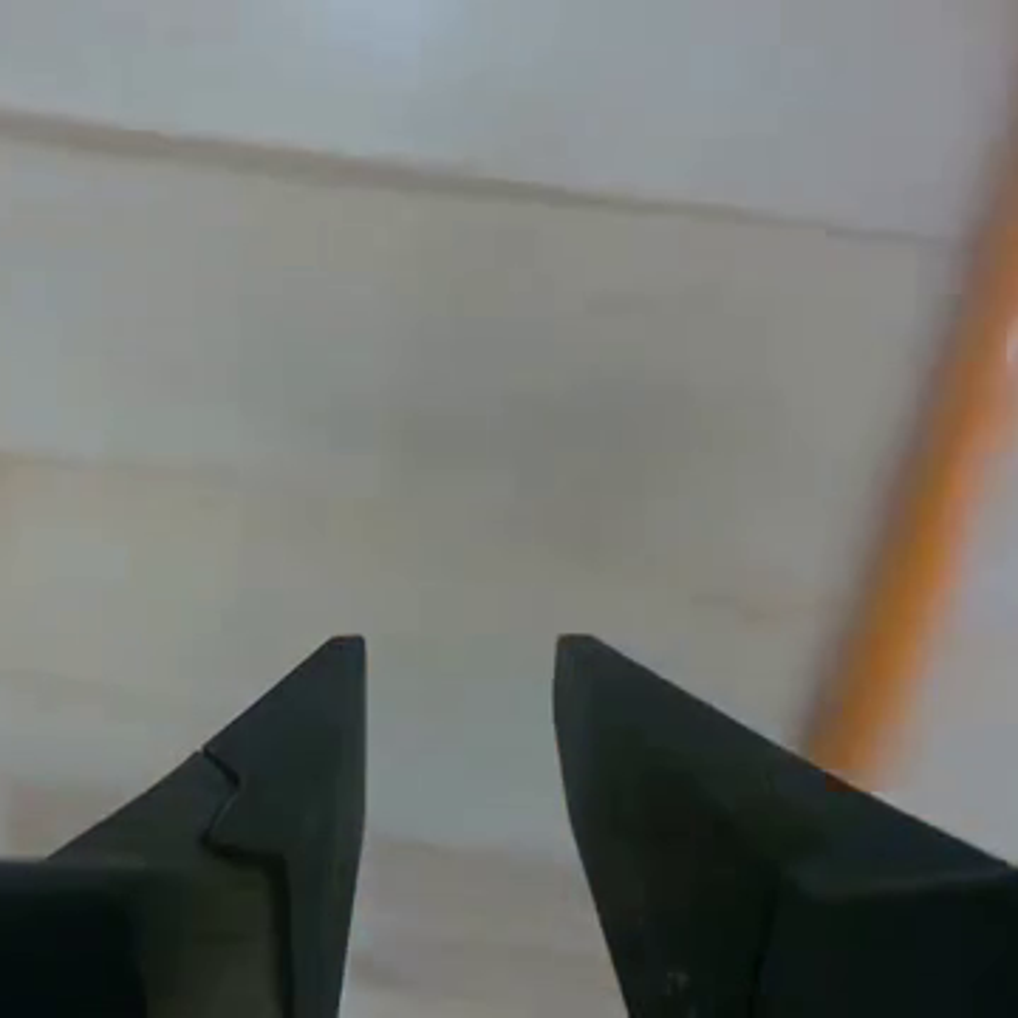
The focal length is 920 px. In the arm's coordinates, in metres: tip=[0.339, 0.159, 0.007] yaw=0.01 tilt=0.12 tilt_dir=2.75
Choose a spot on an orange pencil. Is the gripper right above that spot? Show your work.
Orange pencil: pixel (968, 400)
Spot straight below the gripper: (468, 604)
Error right in the picture ≈ 0.061 m
Error up in the picture ≈ 0.030 m
Picture right, in the arm's axes = (cos(yaw), sin(yaw)) = (cos(0.01), sin(0.01)) = (1.000, 0.010)
Picture up, in the arm's axes = (-sin(yaw), cos(yaw)) = (-0.010, 1.000)
Move = error right · picture right + error up · picture up = 0.061 · (1.000, 0.010) + 0.030 · (-0.010, 1.000) = (0.061, 0.031) m
Target = tip + move = (0.339, 0.159) + (0.061, 0.031) = (0.400, 0.190) m
Length of the move = √(0.061² + 0.031²) = 0.068 m
Lined up (within 0.02 m)? 0.068 ≥ 0.02, so no
